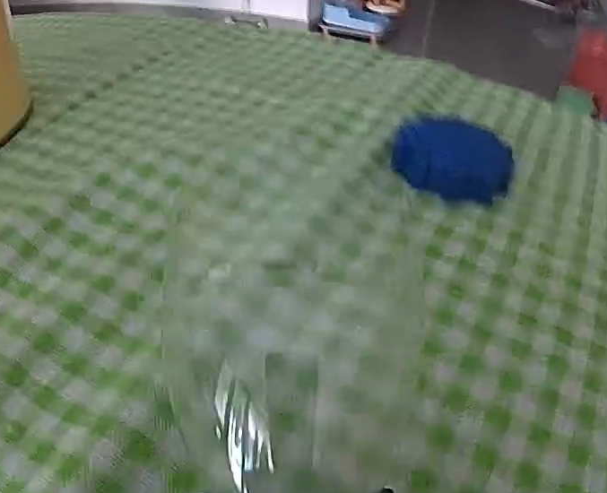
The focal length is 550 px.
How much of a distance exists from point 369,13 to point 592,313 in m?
2.618

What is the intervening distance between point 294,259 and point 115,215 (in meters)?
0.073

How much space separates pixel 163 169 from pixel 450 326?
0.134 m

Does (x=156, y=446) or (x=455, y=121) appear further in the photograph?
(x=455, y=121)

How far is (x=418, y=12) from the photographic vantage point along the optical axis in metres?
3.061

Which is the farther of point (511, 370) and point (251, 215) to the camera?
point (251, 215)

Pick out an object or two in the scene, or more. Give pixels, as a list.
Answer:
- clear plastic bottle (277, 389)

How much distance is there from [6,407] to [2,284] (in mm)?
55

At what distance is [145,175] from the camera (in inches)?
8.89

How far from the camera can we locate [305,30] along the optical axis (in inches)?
98.36

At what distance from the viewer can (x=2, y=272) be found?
18.1 centimetres

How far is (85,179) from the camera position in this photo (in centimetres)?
22.4

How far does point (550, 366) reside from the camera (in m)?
0.157

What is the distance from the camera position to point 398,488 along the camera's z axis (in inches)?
4.90

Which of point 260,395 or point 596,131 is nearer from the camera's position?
point 260,395

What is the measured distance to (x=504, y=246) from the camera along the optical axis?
20.0 cm

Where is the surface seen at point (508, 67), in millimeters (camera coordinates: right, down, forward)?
(983, -915, 2484)

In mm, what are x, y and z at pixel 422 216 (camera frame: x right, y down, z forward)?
(46, -13, 210)
